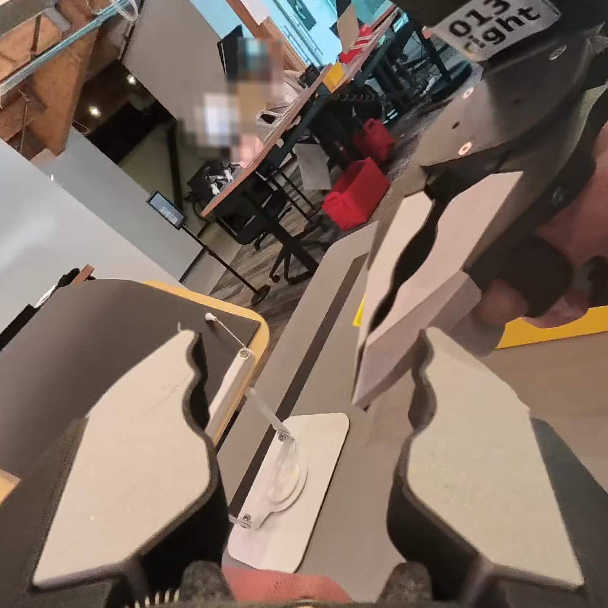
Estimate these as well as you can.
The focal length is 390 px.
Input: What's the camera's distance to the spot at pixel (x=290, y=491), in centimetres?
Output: It's roughly 50.1 cm from the lens.
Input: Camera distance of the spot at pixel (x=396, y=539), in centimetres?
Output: It's 7.0 cm away.
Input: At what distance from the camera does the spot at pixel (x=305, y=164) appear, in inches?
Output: I'd say 152.3 in.
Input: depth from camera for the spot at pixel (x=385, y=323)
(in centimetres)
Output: It's 15.2 cm away.
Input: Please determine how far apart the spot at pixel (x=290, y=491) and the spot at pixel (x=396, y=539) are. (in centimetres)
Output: It comes to 48.1 cm.
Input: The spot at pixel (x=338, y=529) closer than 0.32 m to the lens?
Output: Nope
